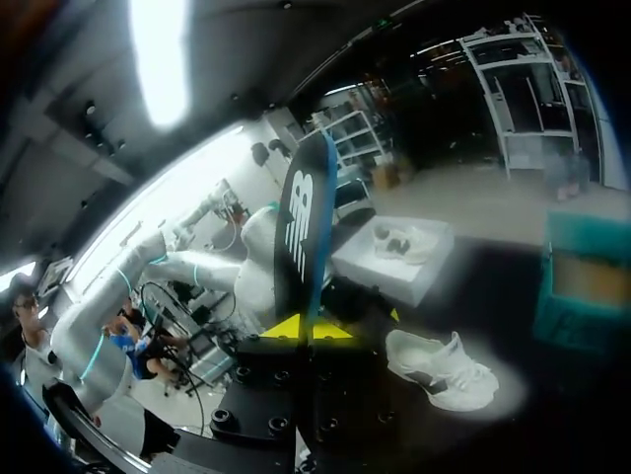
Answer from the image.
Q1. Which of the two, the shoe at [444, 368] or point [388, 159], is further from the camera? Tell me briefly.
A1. Between the shoe at [444, 368] and point [388, 159], the more distant from the lens is point [388, 159].

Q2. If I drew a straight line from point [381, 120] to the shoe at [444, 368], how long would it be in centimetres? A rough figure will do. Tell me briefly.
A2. The direct distance between point [381, 120] and the shoe at [444, 368] works out to 341 cm.

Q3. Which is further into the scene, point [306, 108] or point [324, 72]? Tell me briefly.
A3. For point [306, 108] versus point [324, 72], the deeper object is point [306, 108].

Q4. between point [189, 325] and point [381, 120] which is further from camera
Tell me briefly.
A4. Given point [189, 325] and point [381, 120], the farther one from the lens is point [381, 120].

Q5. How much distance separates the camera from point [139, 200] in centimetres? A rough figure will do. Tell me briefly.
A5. The distance between the lens and point [139, 200] is 325 cm.

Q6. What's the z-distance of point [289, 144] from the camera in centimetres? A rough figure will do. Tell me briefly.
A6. From the viewpoint of this photo, point [289, 144] is 471 cm away.

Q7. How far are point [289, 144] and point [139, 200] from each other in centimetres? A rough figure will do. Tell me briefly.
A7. As the crow flies, point [289, 144] to point [139, 200] is 371 cm.

